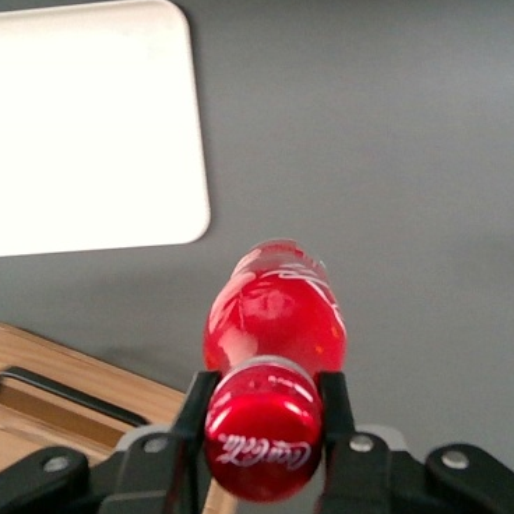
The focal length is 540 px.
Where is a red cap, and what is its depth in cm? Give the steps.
Position in the image: (264, 416)
Endpoints: (262, 356), (262, 500)
Apparent size = 500 - 356 = 144 px
Physical size ~ 2.9 cm
Distance from the camera = focal length * physical size / apparent size = 540 * 2.9 / 144 = 10.9 cm
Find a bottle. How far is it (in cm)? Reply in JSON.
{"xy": [273, 333], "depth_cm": 15.0}
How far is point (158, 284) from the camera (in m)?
0.619
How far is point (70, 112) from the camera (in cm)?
58.5
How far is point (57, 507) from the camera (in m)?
0.098
